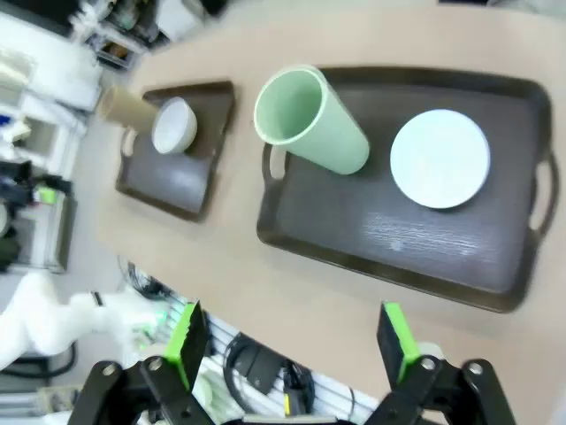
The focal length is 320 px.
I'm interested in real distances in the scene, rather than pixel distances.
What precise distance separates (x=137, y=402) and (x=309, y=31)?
606mm

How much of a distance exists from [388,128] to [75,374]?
4.187 metres

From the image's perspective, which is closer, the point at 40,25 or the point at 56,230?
the point at 40,25

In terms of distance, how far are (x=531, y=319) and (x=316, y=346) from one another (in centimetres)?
30.1

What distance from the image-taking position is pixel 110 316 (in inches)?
30.93

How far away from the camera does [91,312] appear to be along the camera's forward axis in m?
0.725

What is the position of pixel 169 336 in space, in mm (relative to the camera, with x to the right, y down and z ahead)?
(-330, 339, 849)

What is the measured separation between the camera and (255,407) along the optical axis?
0.655 m

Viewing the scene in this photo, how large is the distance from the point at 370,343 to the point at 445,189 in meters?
0.222

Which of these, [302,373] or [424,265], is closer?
[424,265]

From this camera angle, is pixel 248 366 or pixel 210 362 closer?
pixel 248 366

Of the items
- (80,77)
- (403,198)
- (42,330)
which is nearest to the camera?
(403,198)

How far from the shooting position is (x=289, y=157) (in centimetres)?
50.7

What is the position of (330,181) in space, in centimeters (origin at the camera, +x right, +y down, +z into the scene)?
(6.7, -5.4, 46.2)

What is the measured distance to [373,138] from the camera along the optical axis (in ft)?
1.417

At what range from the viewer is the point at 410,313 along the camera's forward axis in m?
0.378

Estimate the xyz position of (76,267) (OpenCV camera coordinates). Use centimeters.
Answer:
(-234.3, 54.7, 309.3)

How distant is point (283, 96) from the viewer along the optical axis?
1.158 ft

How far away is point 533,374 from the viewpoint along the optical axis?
0.271 metres

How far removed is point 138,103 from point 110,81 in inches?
125.95

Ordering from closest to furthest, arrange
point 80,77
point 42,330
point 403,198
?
1. point 403,198
2. point 42,330
3. point 80,77

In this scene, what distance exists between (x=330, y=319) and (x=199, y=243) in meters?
0.303

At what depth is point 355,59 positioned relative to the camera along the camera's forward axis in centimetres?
46.7
